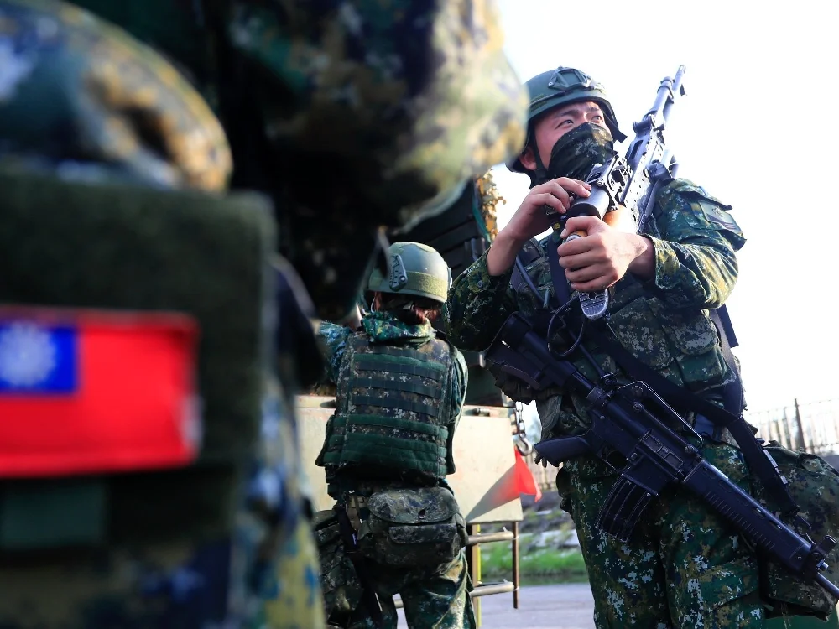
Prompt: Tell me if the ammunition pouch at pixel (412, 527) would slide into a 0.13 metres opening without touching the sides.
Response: Nope.

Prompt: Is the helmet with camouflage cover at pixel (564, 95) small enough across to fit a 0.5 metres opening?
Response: Yep.

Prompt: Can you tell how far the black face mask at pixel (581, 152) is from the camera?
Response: 2.74 metres.

